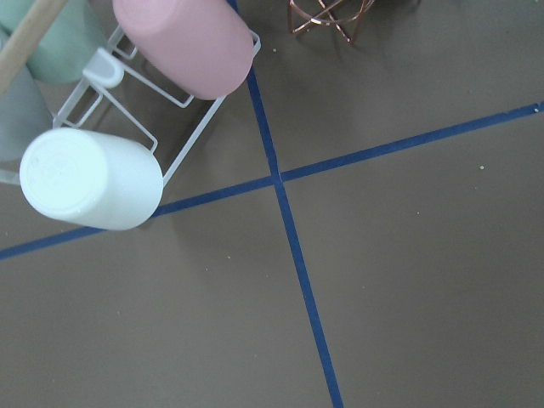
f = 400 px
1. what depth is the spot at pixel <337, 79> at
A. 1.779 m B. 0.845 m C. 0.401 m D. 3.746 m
C
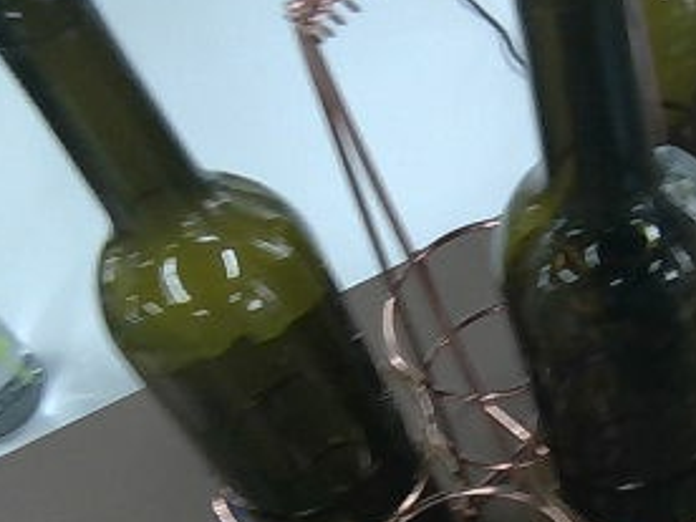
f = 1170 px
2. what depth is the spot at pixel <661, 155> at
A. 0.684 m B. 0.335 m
B
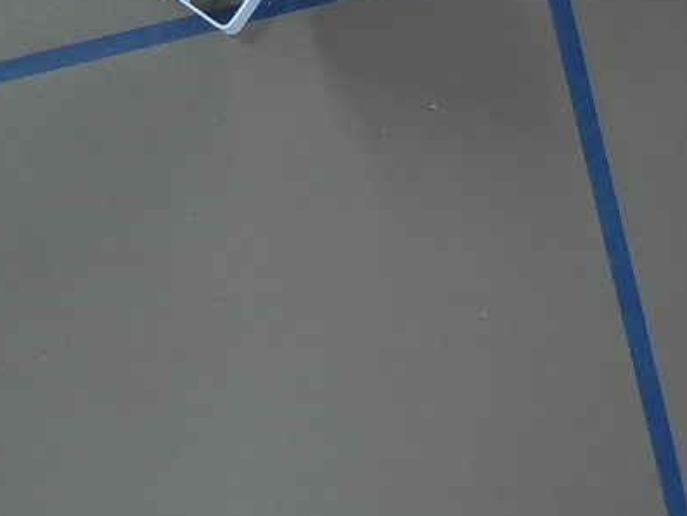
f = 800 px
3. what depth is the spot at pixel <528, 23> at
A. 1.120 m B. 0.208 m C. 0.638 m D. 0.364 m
D
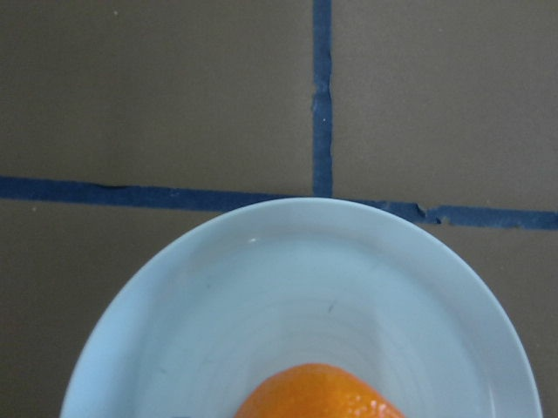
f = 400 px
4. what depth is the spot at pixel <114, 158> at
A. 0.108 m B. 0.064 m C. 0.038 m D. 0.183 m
D
